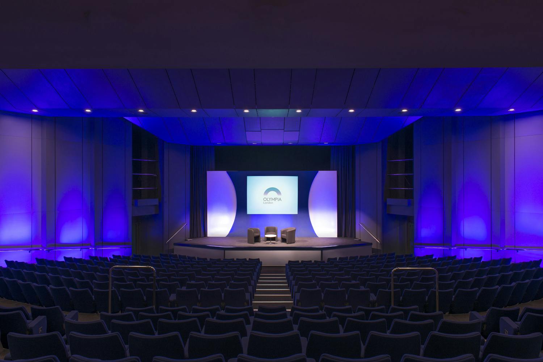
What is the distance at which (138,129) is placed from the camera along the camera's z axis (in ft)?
54.4

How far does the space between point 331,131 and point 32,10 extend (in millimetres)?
14009

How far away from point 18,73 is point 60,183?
5.24 meters

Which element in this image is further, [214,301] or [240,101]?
[240,101]

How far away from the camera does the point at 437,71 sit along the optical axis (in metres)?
9.89

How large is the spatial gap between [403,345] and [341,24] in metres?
3.22

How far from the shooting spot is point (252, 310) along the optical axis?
17.2ft

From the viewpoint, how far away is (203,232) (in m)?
19.2

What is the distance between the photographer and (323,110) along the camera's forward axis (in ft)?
38.6

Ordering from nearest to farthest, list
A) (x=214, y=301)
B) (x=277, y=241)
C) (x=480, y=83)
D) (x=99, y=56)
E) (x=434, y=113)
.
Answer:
(x=99, y=56) → (x=214, y=301) → (x=480, y=83) → (x=434, y=113) → (x=277, y=241)

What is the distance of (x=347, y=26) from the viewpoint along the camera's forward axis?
3658mm

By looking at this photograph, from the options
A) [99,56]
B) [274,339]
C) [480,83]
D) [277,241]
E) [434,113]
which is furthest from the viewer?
[277,241]

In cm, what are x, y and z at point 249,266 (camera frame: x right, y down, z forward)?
(-63, 250, 996)

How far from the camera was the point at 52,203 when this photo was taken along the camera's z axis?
44.8 ft

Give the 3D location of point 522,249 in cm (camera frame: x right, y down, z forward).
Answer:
(949, 261, 1297)

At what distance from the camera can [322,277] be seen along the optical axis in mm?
7809

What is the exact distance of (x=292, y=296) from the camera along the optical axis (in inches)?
304

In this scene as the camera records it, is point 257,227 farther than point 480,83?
Yes

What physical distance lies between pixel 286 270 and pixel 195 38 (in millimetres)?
8218

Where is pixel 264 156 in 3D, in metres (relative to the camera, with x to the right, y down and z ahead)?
(-0.40, -1.35, 19.30)

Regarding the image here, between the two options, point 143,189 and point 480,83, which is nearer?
point 480,83

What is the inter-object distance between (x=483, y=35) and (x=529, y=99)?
964 centimetres

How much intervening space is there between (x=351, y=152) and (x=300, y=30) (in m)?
16.1
